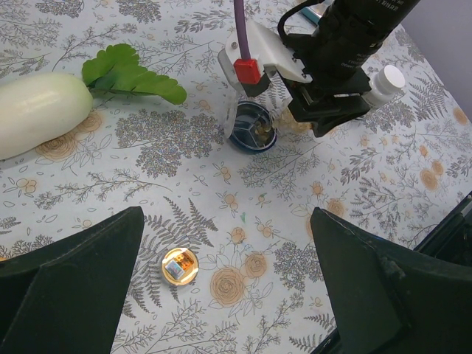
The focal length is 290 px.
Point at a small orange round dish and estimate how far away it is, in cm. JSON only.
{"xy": [179, 262], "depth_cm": 29.1}
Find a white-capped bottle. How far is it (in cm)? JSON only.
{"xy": [387, 82], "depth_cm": 40.0}
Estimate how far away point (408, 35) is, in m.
0.630
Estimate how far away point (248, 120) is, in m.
0.384
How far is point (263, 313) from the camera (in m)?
0.318
